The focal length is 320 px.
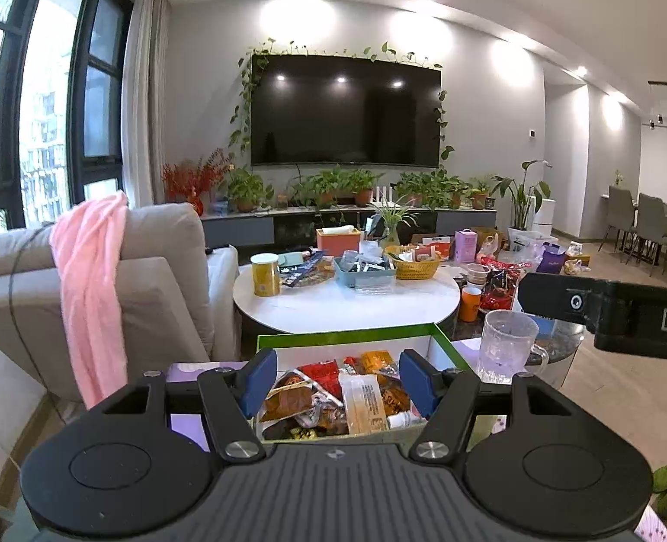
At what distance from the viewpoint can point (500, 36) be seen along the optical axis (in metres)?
2.32

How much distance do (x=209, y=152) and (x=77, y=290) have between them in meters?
2.19

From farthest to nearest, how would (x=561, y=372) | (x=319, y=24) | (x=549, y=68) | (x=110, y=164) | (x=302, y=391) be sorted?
(x=549, y=68)
(x=319, y=24)
(x=110, y=164)
(x=561, y=372)
(x=302, y=391)

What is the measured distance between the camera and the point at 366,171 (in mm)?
2552

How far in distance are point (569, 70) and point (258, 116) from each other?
12.104 feet

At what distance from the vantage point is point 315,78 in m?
2.22

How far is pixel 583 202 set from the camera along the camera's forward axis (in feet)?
10.59

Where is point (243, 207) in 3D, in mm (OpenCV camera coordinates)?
(-676, -476, 2345)

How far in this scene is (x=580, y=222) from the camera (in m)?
3.33

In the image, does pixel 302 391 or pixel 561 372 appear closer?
pixel 302 391

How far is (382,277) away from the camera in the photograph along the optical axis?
99.2cm

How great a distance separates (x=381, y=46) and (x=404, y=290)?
2.29 metres

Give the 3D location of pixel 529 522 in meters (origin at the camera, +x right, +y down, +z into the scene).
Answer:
(0.033, 0.042, 0.034)

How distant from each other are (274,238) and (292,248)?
0.485 feet

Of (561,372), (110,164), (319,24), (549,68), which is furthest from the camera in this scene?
(549,68)

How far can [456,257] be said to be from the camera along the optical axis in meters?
2.54

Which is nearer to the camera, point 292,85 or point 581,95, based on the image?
point 292,85

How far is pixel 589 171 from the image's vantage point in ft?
10.20

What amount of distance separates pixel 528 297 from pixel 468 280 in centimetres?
101.9

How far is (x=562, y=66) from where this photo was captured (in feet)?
8.31

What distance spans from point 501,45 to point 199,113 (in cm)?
295.6

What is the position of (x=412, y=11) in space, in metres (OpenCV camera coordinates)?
(0.703, -2.341, 2.151)
